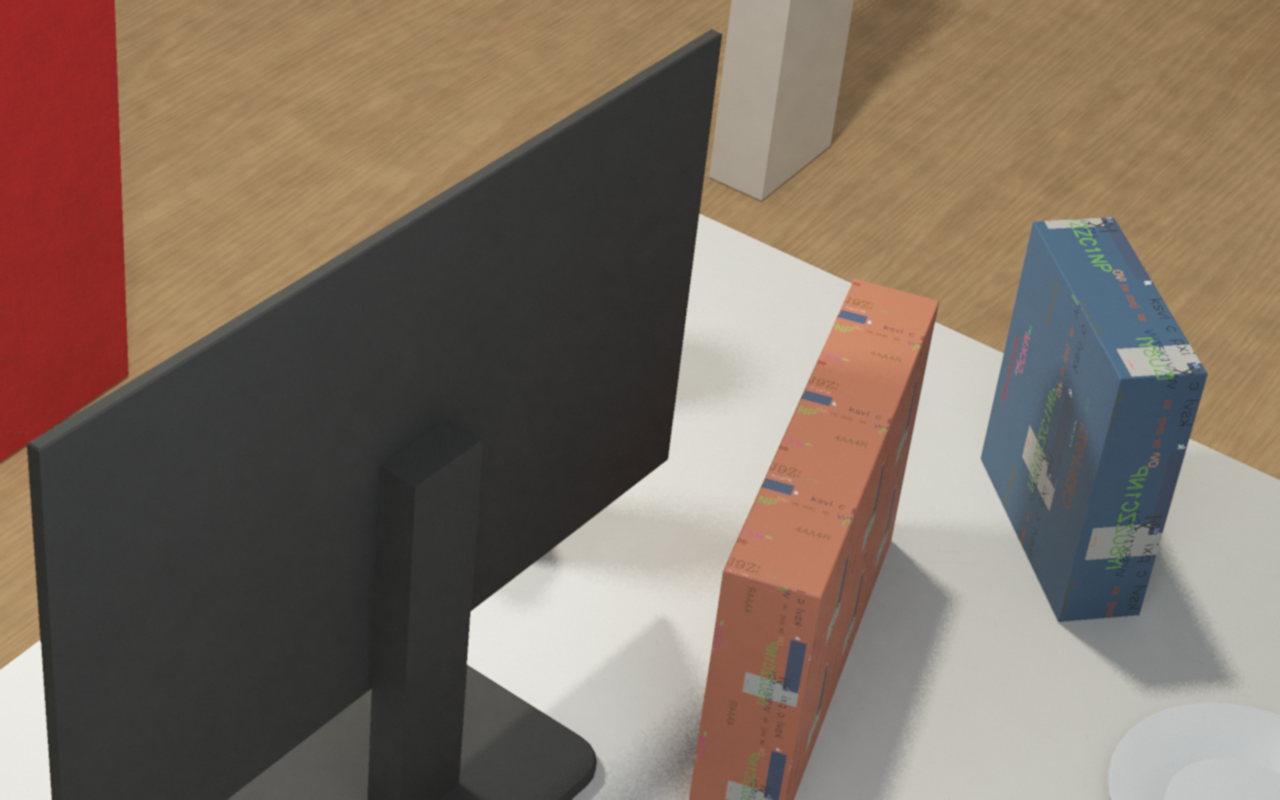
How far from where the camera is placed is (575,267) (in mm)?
1490

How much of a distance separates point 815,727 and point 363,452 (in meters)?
0.395

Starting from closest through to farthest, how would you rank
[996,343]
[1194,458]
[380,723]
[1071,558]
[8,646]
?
[380,723]
[1071,558]
[1194,458]
[8,646]
[996,343]

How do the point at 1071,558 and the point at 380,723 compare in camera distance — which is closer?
the point at 380,723

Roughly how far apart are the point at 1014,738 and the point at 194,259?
1772mm

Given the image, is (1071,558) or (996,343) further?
(996,343)

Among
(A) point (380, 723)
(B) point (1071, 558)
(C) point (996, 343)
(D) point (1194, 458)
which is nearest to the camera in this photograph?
(A) point (380, 723)

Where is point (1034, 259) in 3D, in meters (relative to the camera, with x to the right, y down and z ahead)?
(0.264, -0.094, 1.780)

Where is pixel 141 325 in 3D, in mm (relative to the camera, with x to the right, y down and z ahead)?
(-586, -88, 3124)

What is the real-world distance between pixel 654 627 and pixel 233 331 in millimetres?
559

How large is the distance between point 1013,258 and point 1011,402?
158.2 cm

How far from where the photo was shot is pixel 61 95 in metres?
2.729

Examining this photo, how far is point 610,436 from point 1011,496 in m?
0.363

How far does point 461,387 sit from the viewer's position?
1.447 metres

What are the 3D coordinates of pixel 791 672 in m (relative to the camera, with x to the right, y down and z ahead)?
(0.086, 0.155, 1.511)

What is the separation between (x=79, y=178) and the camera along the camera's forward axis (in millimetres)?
2813

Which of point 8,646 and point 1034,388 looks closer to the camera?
point 1034,388

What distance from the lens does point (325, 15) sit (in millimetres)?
3708

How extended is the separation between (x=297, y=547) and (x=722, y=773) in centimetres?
33.1

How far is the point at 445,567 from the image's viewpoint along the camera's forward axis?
146.7 centimetres

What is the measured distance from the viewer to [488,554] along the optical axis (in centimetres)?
156.0

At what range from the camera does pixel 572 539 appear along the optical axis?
1801mm

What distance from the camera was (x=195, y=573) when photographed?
1.317 m
